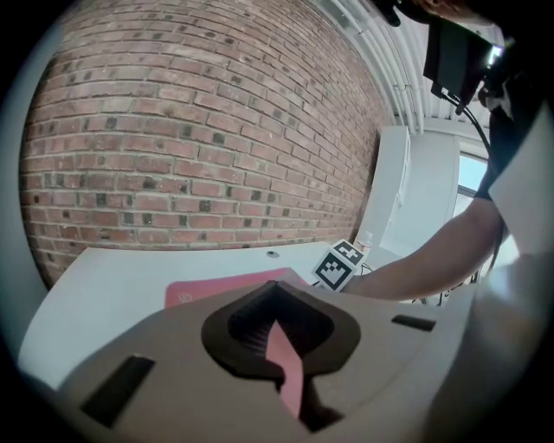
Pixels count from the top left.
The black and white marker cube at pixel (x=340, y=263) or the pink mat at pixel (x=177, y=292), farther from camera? The pink mat.
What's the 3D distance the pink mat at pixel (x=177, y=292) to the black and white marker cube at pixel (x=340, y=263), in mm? 360 millimeters.
